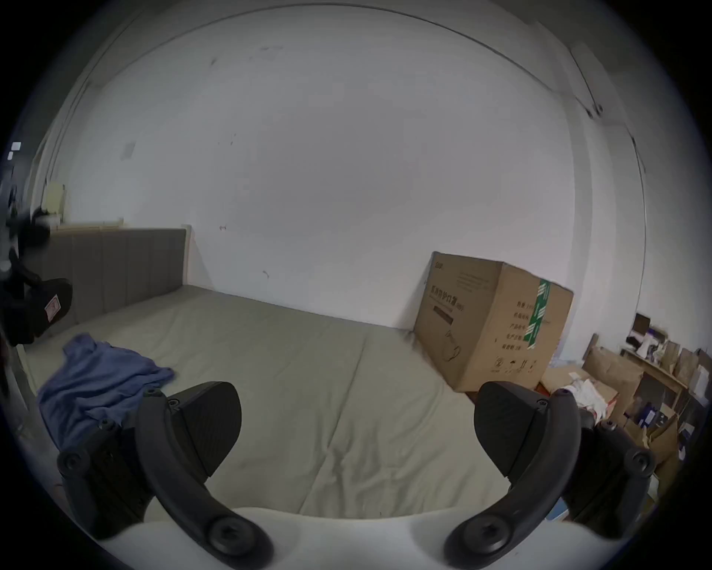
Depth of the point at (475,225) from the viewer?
Close to 113.1 cm.
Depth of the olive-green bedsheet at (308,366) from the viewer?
Close to 65.1 cm.
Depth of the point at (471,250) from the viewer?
Close to 116.3 cm.
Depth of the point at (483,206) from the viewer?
Close to 110.8 cm.
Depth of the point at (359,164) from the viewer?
Close to 104.0 cm.
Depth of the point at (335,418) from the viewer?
Close to 45.4 cm.
